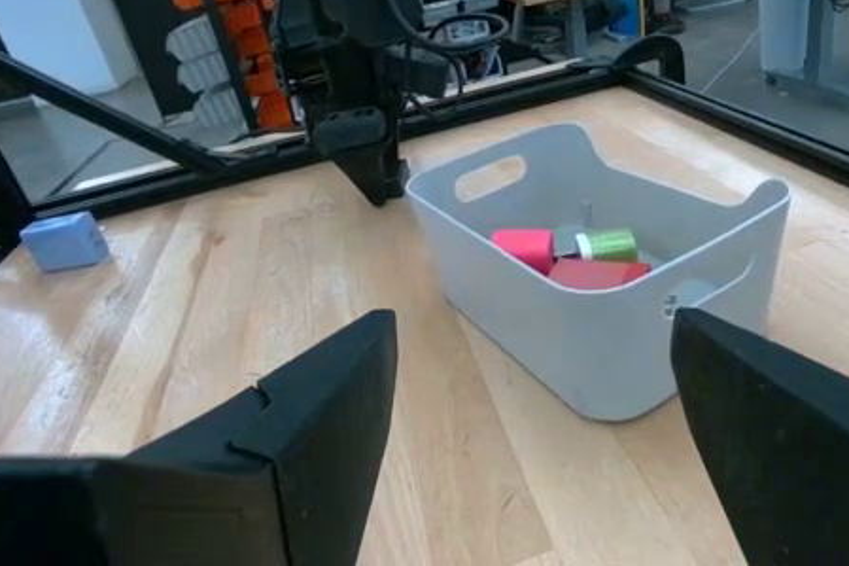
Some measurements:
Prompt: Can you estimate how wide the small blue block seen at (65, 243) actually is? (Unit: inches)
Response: I'd put it at 2.6 in.

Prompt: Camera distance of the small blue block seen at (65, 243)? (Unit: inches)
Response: Around 22.3 in.

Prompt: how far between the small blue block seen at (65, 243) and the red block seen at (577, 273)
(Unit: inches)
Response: The distance is about 19.3 in.

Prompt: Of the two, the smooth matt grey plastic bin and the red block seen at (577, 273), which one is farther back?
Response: The red block is more distant.

